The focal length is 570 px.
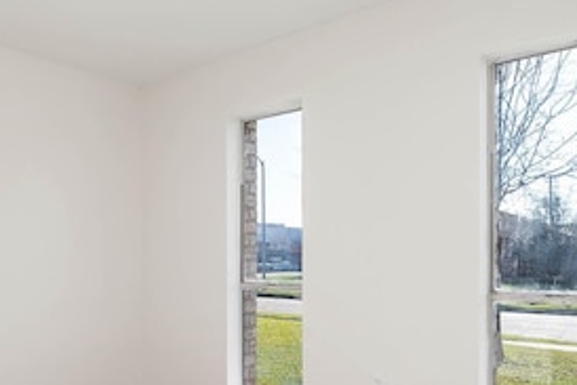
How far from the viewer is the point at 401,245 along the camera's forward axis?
11.2 ft

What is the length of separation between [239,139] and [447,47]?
5.22 ft

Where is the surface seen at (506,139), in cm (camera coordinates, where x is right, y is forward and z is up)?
(109, 334, 24)

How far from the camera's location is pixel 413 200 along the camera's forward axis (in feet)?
11.1

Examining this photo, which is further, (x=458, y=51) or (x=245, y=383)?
(x=245, y=383)

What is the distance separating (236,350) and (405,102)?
206 cm

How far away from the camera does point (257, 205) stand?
4.33 m

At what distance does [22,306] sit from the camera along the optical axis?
372 centimetres

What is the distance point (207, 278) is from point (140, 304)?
788 mm

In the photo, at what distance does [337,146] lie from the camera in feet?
12.1

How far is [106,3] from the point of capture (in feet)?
10.9

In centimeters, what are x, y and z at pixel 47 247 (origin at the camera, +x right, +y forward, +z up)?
(-177, 394, -40)

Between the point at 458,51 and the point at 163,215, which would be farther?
the point at 163,215

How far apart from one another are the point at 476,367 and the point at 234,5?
2.39 m

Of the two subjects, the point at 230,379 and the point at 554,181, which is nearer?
the point at 554,181

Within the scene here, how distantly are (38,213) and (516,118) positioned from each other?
3.04 meters

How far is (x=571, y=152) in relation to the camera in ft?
10.4

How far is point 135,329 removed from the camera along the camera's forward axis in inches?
180

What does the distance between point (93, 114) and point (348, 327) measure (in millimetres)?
2530

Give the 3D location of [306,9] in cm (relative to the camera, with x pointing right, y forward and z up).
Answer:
(6, 362, 105)

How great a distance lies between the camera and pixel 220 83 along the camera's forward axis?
14.3 feet
